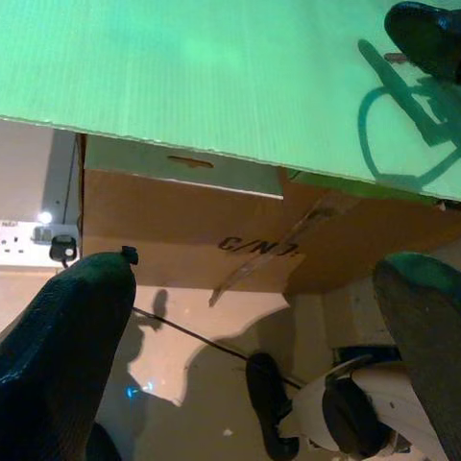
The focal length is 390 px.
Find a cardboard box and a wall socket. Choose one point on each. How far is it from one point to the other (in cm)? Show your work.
Cardboard box: pixel (195, 232), depth ≈ 45.0 cm
Wall socket: pixel (24, 242), depth ≈ 66.4 cm
Gap in the image plane ≈ 31.0 cm
Depth gap = 66.4 − 45.0 = 21.4 cm
Straight-line distance = √(gap in the image plane² + depth gap²) = √(31.0² + 21.4²) = 37.7 cm
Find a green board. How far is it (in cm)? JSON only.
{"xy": [276, 82], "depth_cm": 21.5}
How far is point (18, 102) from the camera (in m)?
0.153
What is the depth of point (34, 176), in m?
0.715
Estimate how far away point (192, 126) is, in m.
0.181
